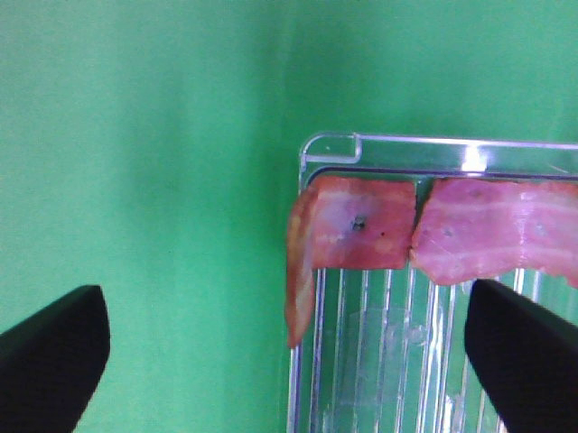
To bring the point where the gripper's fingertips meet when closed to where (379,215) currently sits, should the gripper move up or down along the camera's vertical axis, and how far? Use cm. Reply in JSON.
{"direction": "up", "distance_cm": 2.3}

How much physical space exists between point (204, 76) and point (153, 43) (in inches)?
0.98

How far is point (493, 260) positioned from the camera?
8.44 inches

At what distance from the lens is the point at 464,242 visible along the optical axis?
0.691 feet

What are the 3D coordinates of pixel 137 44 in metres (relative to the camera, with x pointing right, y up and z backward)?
(-0.065, 0.066, -0.194)

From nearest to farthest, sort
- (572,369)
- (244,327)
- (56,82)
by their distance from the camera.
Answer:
(572,369)
(56,82)
(244,327)

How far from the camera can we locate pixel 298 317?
0.422 ft

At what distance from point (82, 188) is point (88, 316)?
10.6cm

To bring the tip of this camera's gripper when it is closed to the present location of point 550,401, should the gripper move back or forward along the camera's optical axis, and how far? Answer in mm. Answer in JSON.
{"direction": "back", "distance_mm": 33}

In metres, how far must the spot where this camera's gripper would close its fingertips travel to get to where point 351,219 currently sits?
0.10

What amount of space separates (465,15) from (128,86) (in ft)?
0.51

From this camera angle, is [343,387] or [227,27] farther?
[343,387]

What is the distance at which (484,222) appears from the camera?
21.1 centimetres

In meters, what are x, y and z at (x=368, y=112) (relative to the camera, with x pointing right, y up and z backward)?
(0.038, 0.039, -0.207)

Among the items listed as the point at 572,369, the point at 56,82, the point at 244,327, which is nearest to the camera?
the point at 572,369

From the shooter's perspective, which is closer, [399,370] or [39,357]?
[39,357]

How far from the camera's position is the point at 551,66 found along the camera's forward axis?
212 millimetres

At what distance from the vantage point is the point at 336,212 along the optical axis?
207mm

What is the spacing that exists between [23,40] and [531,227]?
0.24 m

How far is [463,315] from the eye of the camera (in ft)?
0.74

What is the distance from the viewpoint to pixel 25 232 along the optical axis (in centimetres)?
20.0

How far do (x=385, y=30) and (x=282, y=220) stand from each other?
99 mm

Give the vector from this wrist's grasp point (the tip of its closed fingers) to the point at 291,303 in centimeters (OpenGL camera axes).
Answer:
(0.1, 0.1, -0.6)

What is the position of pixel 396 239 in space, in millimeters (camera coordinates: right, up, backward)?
(51, -20, -209)

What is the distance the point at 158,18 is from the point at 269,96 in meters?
0.06

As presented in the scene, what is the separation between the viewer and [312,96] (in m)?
0.20

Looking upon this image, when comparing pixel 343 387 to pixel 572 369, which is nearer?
pixel 572 369
